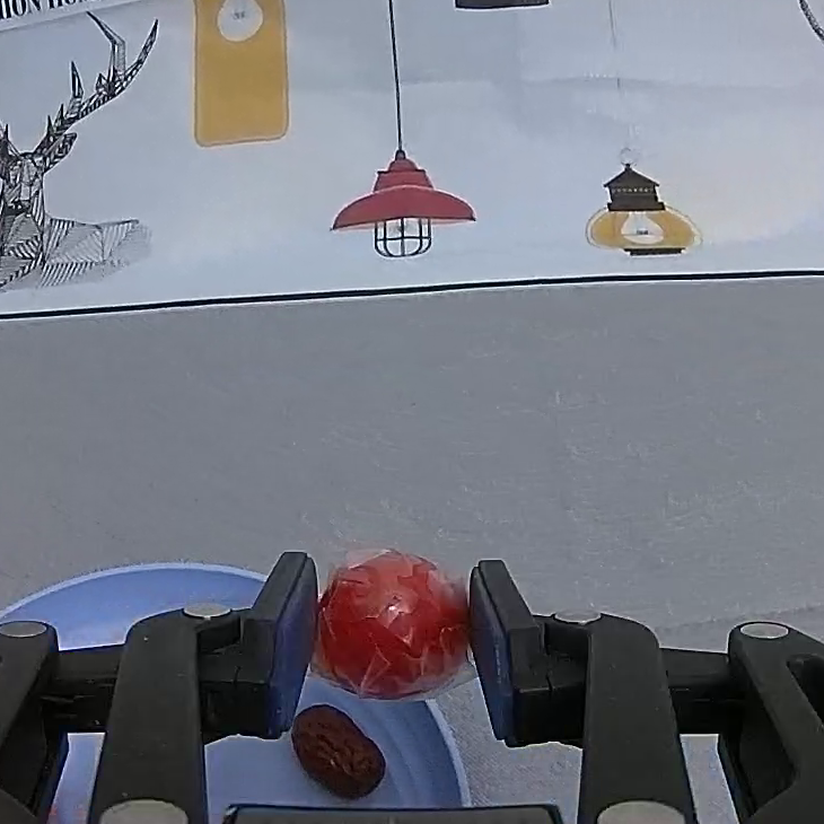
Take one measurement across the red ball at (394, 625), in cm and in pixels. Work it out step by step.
Actual size ≈ 2.6 cm
Edges: (386, 700), (402, 553)
Apparent size = √((402 − 386)² + (700 − 553)²) = 148 px
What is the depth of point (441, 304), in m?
0.433
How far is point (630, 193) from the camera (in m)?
0.480
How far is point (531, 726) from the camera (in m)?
0.097
